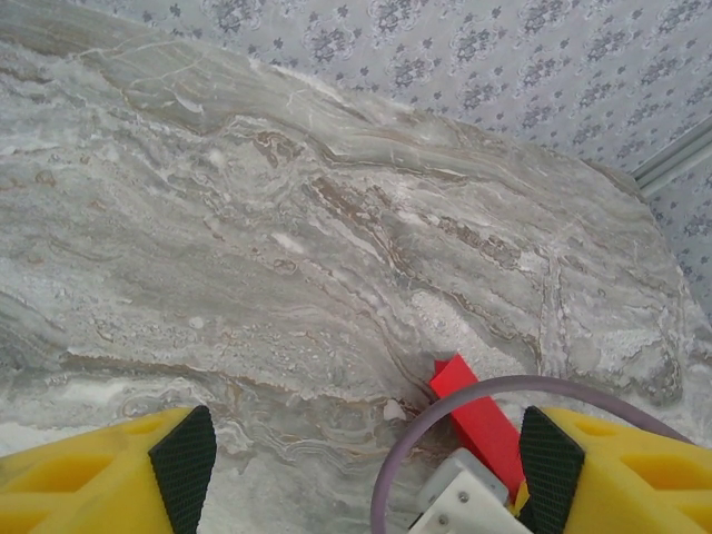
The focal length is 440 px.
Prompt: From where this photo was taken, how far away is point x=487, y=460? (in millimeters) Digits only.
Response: 353

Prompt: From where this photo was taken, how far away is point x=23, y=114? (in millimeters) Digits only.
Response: 364

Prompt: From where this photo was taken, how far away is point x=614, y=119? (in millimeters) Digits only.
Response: 702

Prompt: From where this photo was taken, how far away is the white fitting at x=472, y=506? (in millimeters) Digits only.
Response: 248

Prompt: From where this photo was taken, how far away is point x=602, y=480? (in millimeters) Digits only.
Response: 63

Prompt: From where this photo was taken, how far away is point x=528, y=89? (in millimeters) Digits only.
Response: 627

